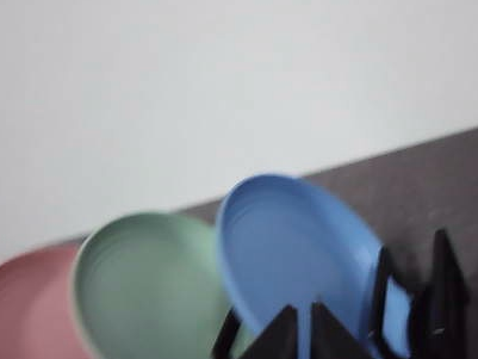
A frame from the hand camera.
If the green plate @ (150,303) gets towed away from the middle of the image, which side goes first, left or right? Left
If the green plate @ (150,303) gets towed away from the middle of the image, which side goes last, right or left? Right
